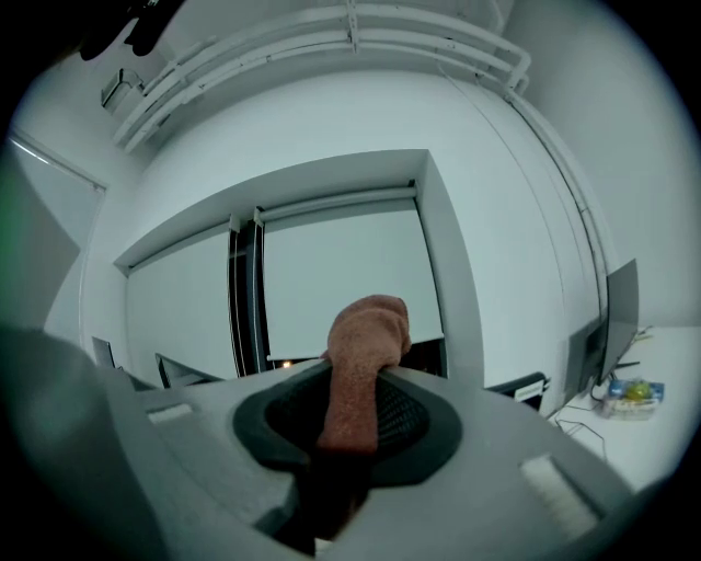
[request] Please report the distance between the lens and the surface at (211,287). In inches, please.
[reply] Around 24.3 inches
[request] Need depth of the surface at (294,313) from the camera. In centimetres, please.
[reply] Around 62.4 centimetres
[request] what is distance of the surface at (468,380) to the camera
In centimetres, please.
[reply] Around 43.2 centimetres
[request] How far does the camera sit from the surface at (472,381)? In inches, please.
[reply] Around 16.1 inches
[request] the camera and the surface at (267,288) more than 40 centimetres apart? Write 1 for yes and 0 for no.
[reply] 1
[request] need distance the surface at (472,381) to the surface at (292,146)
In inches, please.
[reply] Around 41.1 inches
